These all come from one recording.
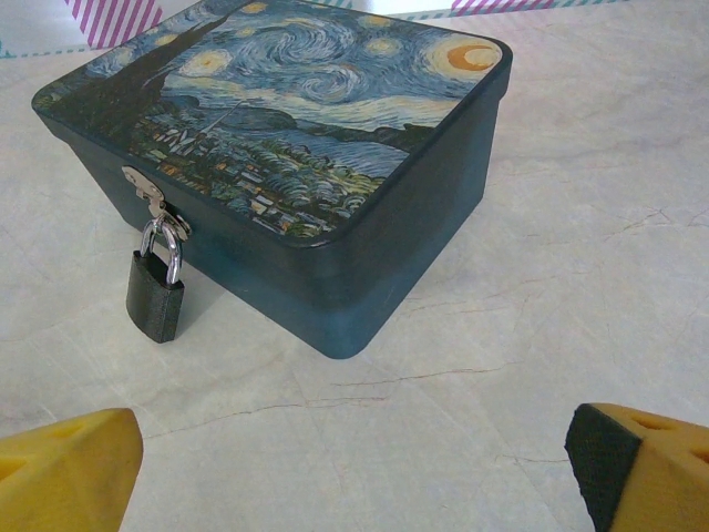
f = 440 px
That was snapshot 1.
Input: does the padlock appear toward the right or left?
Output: Left
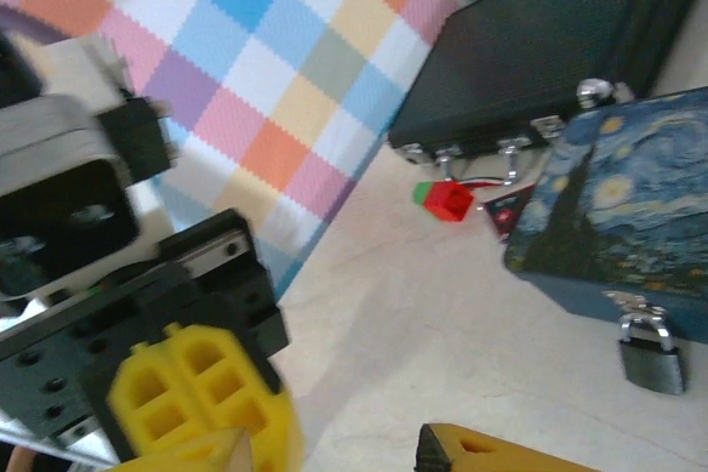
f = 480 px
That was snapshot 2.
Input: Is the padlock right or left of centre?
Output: Right
